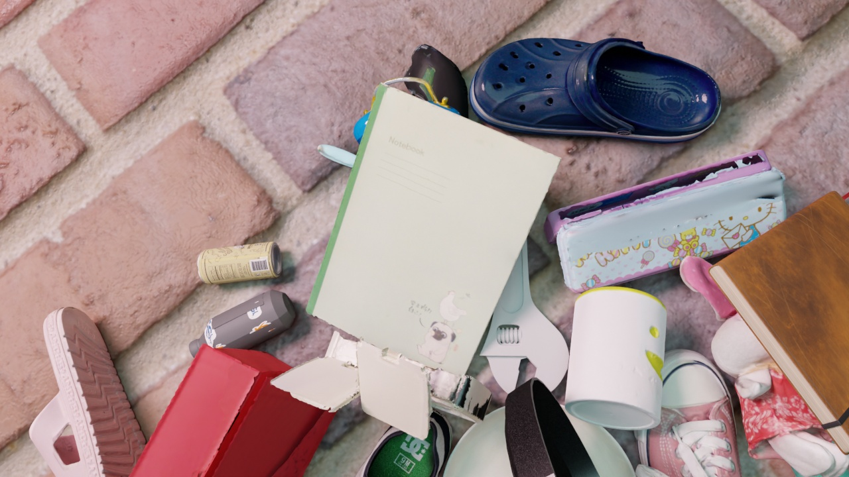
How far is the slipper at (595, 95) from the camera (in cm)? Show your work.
Edges: (471, 80), (720, 95)
Physical span parallel to the image plane ≈ 25.2 cm
Span in the image = √((720 - 471)² + (95 - 80)²) = 249 px
Focal length ≈ 610 px
Distance from the camera = focal length · physical span / span in the image = 610 · 25.2 / 249 = 61.7 cm
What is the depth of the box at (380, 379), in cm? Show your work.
Edges: (305, 362), (480, 421)
Physical span parallel to the image plane ≈ 15.7 cm
Span in the image = √((480 - 305)² + (421 - 362)²) = 185 px
Distance from the camera = focal length · physical span / span in the image = 610 · 15.7 / 185 = 51.8 cm
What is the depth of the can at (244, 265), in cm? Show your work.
Edges: (197, 268), (281, 258)
Physical span parallel to the image plane ≈ 9.0 cm
Span in the image = √((281 - 197)² + (268 - 258)²) = 85 px
Distance from the camera = focal length · physical span / span in the image = 610 · 9.0 / 85 = 64.6 cm
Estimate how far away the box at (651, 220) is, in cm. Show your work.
Edges: (558, 254), (784, 187)
Physical span parallel to the image plane ≈ 22.4 cm
Span in the image = √((784 - 558)² + (254 - 187)²) = 236 px
Distance from the camera = focal length · physical span / span in the image = 610 · 22.4 / 236 = 57.9 cm
